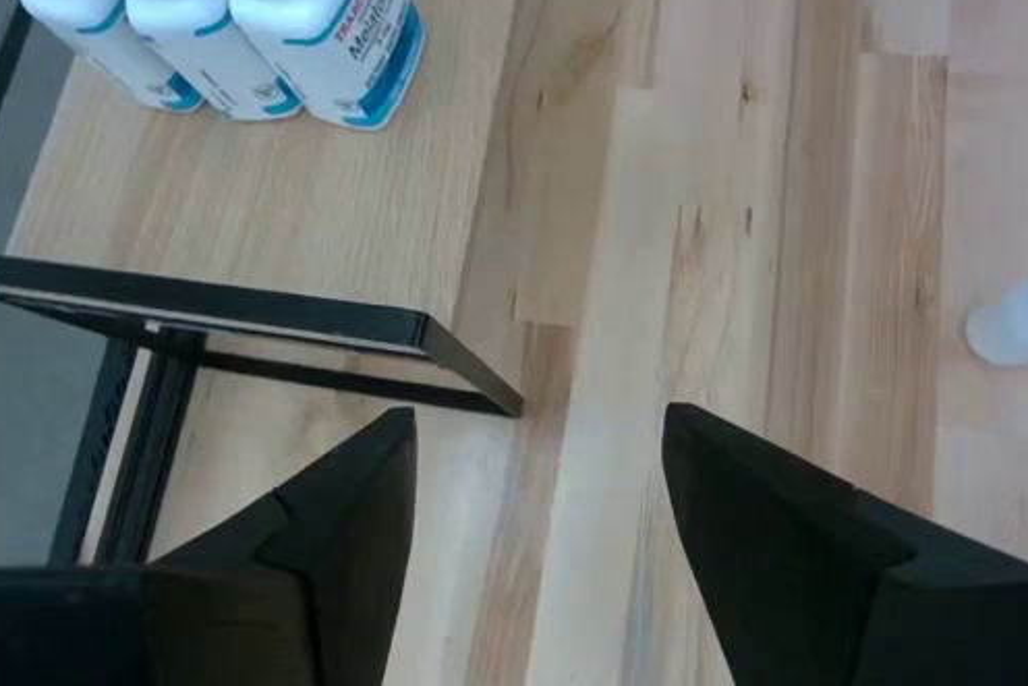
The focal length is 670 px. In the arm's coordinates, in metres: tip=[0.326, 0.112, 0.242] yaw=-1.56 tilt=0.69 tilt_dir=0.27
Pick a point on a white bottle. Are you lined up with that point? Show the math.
White bottle: at (326, 13)
Spot straight below the gripper: (603, 506)
Gap right in the picture ~ -0.064 m
Gap up in the picture ~ 0.133 m
Picture right, in the arm's axes = (cos(yaw), sin(yaw)) = (cos(-1.56), sin(-1.56)) = (0.011, -1.000)
Picture up, in the arm's axes = (-sin(yaw), cos(yaw)) = (1.000, 0.011)
Move = gap right * picture right + gap up * picture up = -0.064 * (0.011, -1.000) + 0.133 * (1.000, 0.011) = (0.132, 0.065) m
New position = tip + move = (0.326, 0.112) + (0.132, 0.065) = (0.458, 0.177) m
Distance to move = sqrt(0.132**2 + 0.065**2) = 0.147 m
Lined up (within 0.02 m)? 0.147 >= 0.02, so no
